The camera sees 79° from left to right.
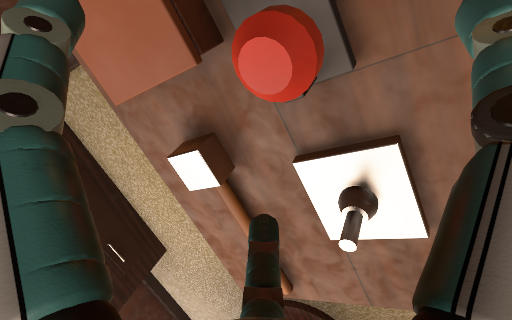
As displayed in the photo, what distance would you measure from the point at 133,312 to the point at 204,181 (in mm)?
2757

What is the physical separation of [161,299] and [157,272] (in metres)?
0.288

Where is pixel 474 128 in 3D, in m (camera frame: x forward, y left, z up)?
(0.068, -0.048, 0.007)

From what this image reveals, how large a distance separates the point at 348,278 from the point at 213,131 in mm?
276

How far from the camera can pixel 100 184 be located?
202.6cm

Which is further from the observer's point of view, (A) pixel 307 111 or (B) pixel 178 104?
(B) pixel 178 104

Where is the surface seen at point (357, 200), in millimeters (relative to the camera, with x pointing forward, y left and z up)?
(305, -100, -40)

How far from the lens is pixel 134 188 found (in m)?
2.041

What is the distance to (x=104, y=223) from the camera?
1.996m

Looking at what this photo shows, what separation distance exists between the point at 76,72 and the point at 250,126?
1630 millimetres

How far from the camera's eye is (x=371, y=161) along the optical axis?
29.5cm

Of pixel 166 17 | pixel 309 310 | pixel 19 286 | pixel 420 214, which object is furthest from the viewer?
pixel 309 310

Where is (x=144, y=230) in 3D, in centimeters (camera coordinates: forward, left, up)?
(222.5, 80.4, -50.8)

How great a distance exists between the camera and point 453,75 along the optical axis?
9.45 inches

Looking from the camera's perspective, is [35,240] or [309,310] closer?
[35,240]

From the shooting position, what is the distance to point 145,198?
6.745ft

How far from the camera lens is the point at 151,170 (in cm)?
184.5

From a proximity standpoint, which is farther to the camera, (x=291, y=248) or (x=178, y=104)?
(x=291, y=248)

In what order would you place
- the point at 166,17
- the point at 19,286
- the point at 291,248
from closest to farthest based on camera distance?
the point at 19,286
the point at 166,17
the point at 291,248

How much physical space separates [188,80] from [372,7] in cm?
20.2

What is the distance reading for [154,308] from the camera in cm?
278.2

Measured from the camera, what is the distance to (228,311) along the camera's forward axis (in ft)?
8.323

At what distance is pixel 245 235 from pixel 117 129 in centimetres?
154.8
